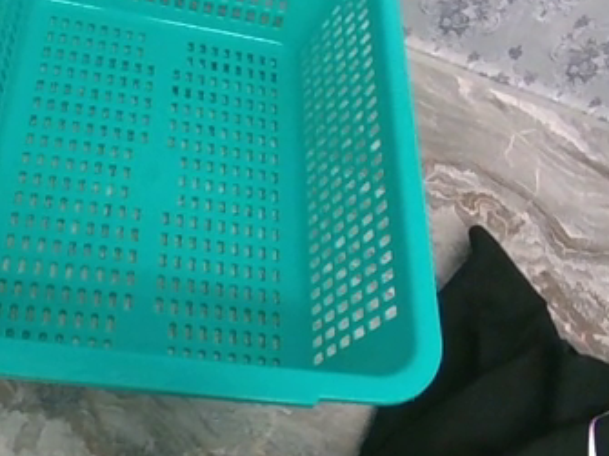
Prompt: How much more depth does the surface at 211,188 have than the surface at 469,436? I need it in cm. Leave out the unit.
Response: 6.3

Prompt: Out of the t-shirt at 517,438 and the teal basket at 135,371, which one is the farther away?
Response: t-shirt

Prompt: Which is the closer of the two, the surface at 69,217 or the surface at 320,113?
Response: surface at 69,217

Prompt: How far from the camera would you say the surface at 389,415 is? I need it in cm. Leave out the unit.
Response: 42.0

